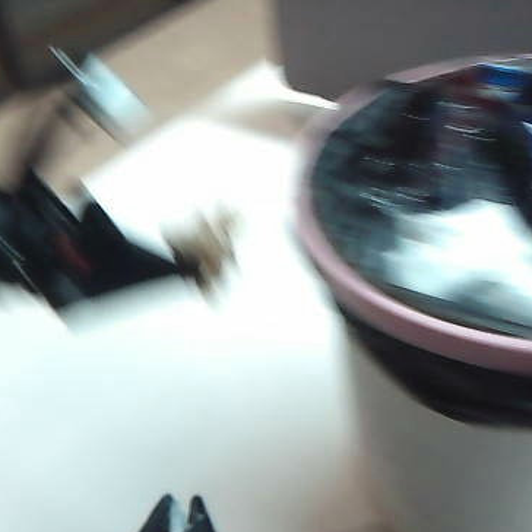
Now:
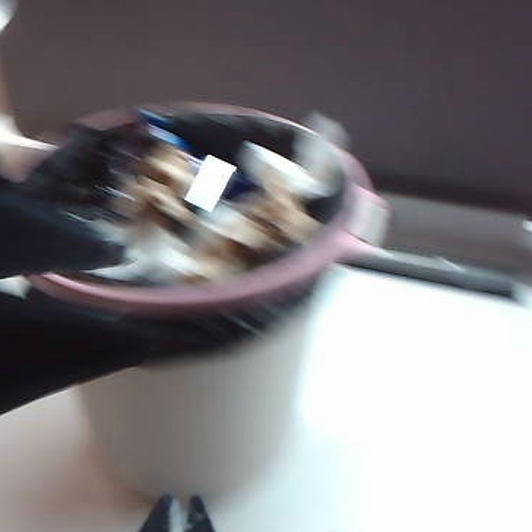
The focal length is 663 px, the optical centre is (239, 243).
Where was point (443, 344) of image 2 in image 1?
out of view
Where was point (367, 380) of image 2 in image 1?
out of view
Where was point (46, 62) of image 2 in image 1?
[331, 3]
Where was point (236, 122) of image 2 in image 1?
out of view
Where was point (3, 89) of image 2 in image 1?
[282, 35]
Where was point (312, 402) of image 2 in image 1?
out of view
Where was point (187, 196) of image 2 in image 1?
out of view
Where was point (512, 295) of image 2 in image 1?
out of view
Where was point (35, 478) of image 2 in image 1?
[286, 485]
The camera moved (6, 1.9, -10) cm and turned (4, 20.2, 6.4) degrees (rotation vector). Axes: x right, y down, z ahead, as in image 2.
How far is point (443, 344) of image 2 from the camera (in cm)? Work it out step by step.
In image 1: out of view, so can't triangulate
Depth by eye ~ 68.5 cm
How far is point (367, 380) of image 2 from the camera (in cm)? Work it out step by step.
In image 1: out of view, so can't triangulate
Depth by eye ~ 64.7 cm
